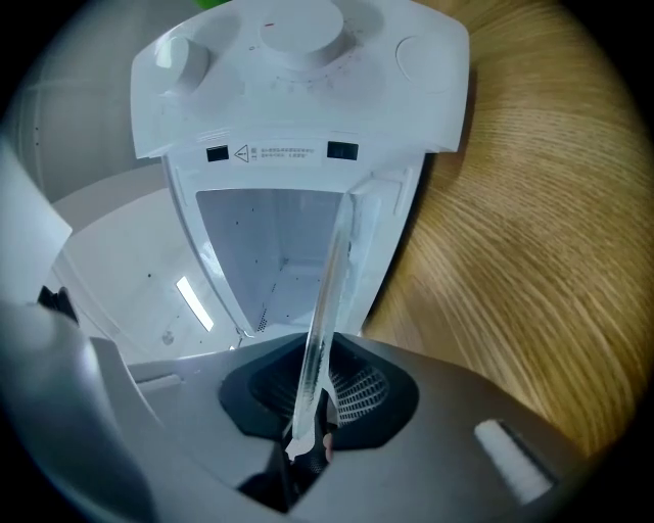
Range to the warning label? -> 10.2 cm
I'm checking: the surface at (408, 221) further than 40 cm from the camera? -> No
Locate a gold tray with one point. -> Not in this picture
